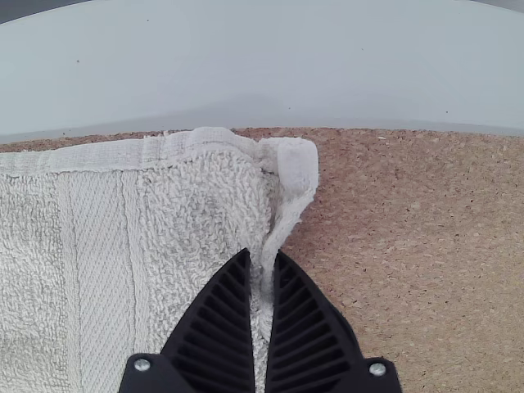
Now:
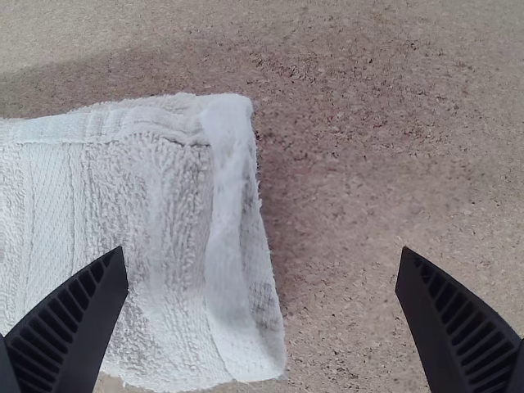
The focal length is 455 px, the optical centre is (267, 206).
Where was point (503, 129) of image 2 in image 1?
out of view
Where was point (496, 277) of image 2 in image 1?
out of view
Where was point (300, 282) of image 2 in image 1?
out of view
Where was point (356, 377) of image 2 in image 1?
out of view
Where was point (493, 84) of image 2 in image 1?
out of view
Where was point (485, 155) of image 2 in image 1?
out of view
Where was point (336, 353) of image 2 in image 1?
out of view
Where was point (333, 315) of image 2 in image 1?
out of view
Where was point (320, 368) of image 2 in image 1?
out of view
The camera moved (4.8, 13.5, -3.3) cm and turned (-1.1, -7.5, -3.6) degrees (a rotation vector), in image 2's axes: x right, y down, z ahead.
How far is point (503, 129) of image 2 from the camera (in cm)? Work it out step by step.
Same point in image 1: out of view, so can't triangulate
Depth ≈ 13.8 cm
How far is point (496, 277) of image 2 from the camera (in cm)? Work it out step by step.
Same point in image 1: out of view, so can't triangulate
Depth ≈ 13.4 cm
